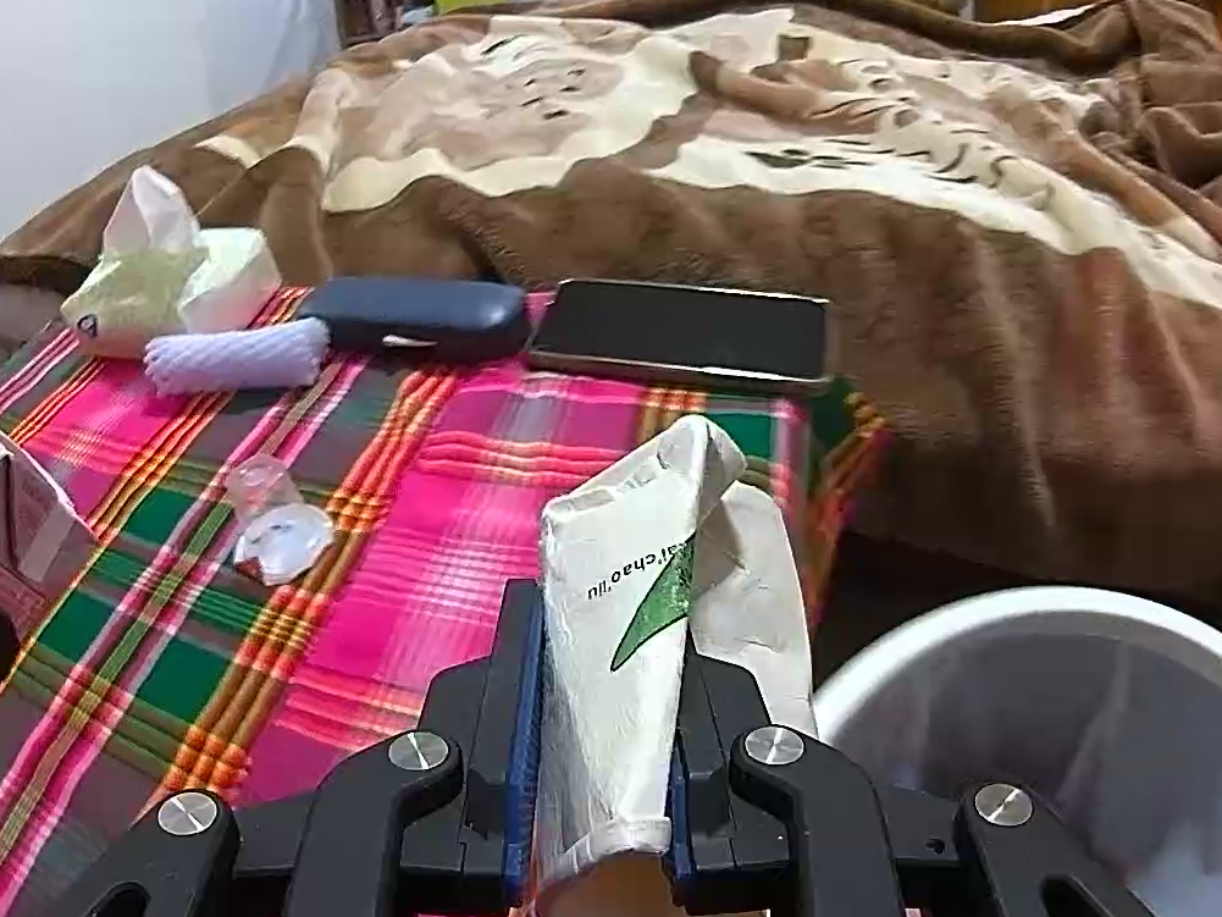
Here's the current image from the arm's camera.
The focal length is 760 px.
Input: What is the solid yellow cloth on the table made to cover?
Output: The cloth isn't solid yellow; it's multicoloured plaid.
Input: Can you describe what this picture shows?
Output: A black gripper holds a crumpled white wrapper beside a white bin, with a table covered in bright plaid cloth and a bed with a brown blanket behind it.
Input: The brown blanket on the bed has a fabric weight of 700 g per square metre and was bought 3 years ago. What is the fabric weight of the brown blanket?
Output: The brown blanket's fabric weight is 700 g per square metre.
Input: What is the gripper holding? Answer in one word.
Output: Wrapper
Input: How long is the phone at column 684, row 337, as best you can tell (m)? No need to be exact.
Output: ~0.16m
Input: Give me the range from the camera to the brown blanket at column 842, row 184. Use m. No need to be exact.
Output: ~0.62m
